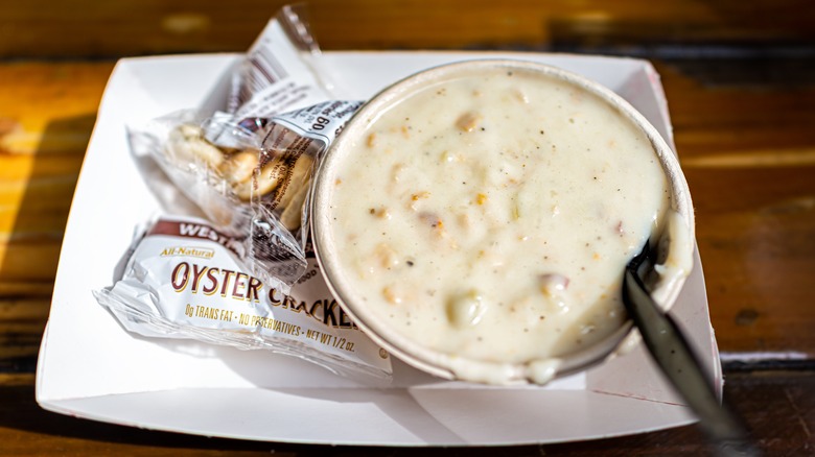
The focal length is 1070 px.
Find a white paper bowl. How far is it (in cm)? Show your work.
Pixel: (473, 366)
Edge pixels: (313, 229), (693, 238)
Size in the image = √((693 − 313)² + (238 − 229)²) = 380 px
Real size ≈ 10.6 cm
Depth = focal length × real size ÷ size in the image = 1070 × 10.6 ÷ 380 = 29.8 cm
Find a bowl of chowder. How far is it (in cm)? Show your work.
Pixel: (496, 219)
Edge pixels: (315, 225), (691, 213)
Size in the image = √((691 − 315)² + (225 − 213)²) = 376 px
Real size ≈ 10.9 cm
Depth = focal length × real size ÷ size in the image = 1070 × 10.9 ÷ 376 = 31.0 cm
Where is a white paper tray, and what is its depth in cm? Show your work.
Pixel: (298, 386)
Edge pixels: (57, 271), (716, 370)
Size in the image = √((716 − 57)² + (370 − 271)²) = 666 px
Real size ≈ 20.3 cm
Depth = focal length × real size ÷ size in the image = 1070 × 20.3 ÷ 666 = 32.6 cm
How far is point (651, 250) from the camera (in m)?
0.305
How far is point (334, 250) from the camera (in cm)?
30.6
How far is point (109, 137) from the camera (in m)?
0.358
